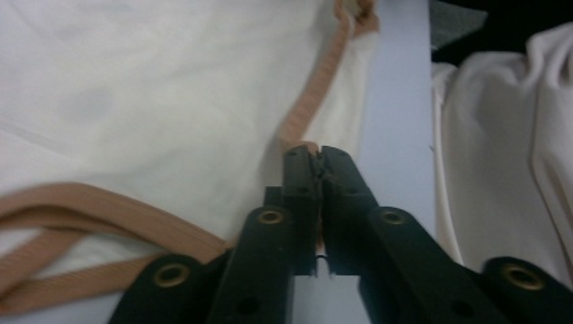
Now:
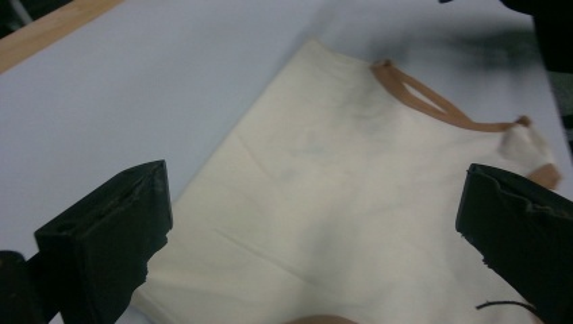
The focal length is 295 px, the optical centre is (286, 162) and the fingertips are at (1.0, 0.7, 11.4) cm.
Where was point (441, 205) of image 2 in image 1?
[264, 66]
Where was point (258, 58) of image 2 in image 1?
out of view
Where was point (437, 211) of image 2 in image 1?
[257, 71]
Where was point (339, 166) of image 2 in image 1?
[145, 25]
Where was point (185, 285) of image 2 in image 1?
out of view
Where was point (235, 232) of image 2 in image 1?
out of view
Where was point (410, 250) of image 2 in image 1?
[210, 113]
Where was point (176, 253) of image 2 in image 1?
out of view
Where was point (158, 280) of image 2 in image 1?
out of view
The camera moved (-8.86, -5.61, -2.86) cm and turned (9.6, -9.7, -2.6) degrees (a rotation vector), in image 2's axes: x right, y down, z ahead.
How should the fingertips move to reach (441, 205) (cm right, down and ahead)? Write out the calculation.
Same point in image 1: (264, 66)
Lens distortion: small
Without the rotation = (264, 66) rotated by (-9.6, 9.7, 2.6) degrees = (317, 118)
Shift in x = 317 - 441 = -124 px
Pixels from centre = 317 - 286 = 31 px
Depth = (focal length * move right - pixels from centre * move ahead) / shift = (295 * (-8.86) - 31 * (-2.86)) / (-124) = (-2613.7 - (-88.66)) / (-124) = -2525.04 / (-124) = 20.4 cm
Right of the camera = (x - centre x) * depth / focal length = (441 - 286) * 20.4 / 295 = 10.7 cm
Down from the camera = (y - centre y) * depth / focal length = (205 - 162) * 20.4 / 295 = 3.0 cm
Offset = (right, down, depth) - fingertips = (10.7, 3.0, 20.4) - (1.0, 0.7, 11.4) = (9.7, 2.3, 9.0) cm
Between the fingers? no
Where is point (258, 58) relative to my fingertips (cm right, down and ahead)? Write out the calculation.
Same point in image 1: out of view, so can't triangulate
Estimated depth ~ 30.4 cm
Right of the camera = (x - centre x) * depth / focal length = (258 - 286) * 30.4 / 295 = -2.9 cm
Down from the camera = (y - centre y) * depth / focal length = (58 - 162) * 30.4 / 295 = -10.7 cm
Offset = (right, down, depth) - fingertips = (-2.9, -10.7, 30.4) - (1.0, 0.7, 11.4) = (-3.9, -11.4, 19.0) cm
Between the fingers? no
